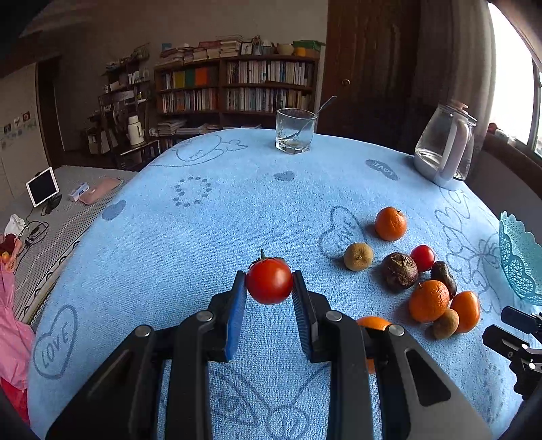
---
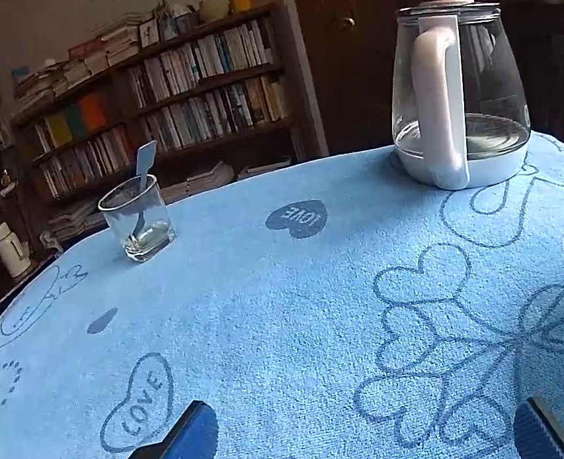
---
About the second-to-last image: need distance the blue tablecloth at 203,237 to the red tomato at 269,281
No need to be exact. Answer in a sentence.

As the crow flies, the blue tablecloth at 203,237 to the red tomato at 269,281 is 4 inches.

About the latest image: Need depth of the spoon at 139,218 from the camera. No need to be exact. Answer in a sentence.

The camera sees the spoon at 139,218 at a depth of 17 inches.

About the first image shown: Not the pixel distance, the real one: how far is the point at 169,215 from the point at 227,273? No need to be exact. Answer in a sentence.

Between the point at 169,215 and the point at 227,273, the distance is 4 inches.

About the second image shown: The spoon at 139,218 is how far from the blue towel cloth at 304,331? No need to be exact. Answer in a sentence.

The distance of the blue towel cloth at 304,331 from the spoon at 139,218 is about 10 inches.

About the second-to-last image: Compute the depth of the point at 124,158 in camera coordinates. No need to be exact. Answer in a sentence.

Measured from the camera, the point at 124,158 is 53 inches away.

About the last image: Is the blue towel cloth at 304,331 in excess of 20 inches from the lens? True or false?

False.

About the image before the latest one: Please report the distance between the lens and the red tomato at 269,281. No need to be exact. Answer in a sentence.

Relative to the camera, the red tomato at 269,281 sits at a depth of 4 inches.

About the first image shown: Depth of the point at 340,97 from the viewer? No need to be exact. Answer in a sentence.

The point at 340,97 appears at a camera distance of 60 inches.

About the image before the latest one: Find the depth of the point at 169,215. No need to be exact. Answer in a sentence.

The point at 169,215 sits 8 inches from the camera.

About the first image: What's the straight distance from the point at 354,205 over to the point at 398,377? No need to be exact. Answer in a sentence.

A string stretched from the point at 354,205 to the point at 398,377 would measure 9 inches.

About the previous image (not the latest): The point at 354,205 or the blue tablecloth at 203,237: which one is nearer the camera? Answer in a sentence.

Measured from the camera, the closer of the point at 354,205 and the blue tablecloth at 203,237 is the blue tablecloth at 203,237.

